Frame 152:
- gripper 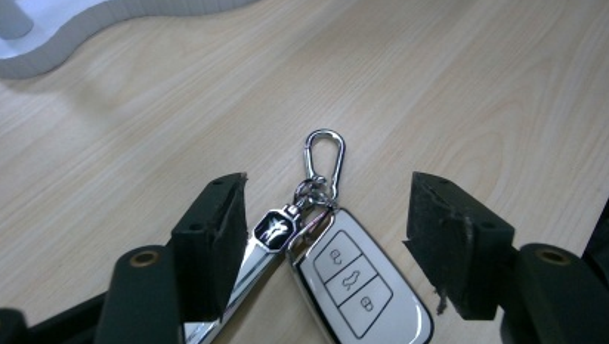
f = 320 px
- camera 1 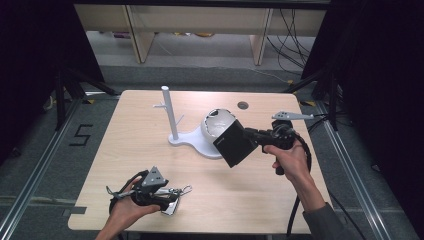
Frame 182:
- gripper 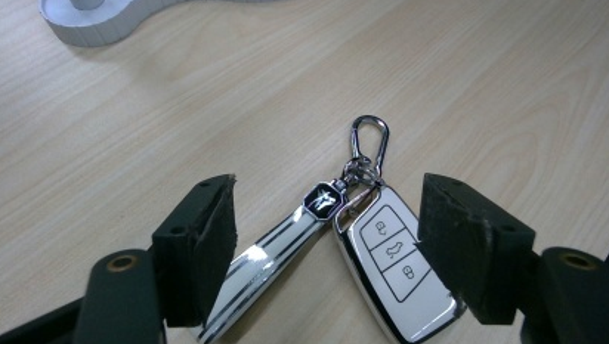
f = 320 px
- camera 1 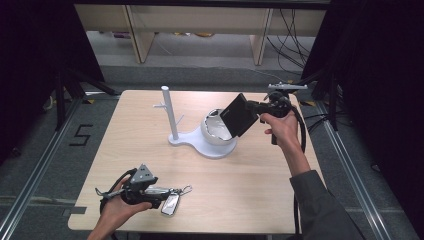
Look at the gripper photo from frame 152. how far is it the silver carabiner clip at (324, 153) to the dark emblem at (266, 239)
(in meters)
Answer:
0.059 metres.
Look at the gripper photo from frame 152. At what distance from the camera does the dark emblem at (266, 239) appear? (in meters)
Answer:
0.143 metres.
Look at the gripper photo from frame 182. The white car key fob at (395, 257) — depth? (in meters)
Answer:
0.141 metres.
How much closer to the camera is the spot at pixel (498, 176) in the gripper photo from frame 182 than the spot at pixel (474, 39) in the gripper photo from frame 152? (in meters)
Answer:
0.040 metres.
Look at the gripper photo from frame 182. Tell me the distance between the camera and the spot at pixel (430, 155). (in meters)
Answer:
0.184 metres.
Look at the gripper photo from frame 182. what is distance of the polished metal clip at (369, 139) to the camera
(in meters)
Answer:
0.187 metres.
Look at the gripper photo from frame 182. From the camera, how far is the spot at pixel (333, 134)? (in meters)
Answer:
0.187 metres.
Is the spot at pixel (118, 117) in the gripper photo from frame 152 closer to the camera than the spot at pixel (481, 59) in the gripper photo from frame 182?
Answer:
Yep.
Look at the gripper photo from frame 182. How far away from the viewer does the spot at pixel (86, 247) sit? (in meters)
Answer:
0.152 metres.
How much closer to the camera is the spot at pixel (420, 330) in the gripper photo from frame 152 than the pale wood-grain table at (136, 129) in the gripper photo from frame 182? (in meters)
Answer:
0.059 metres.
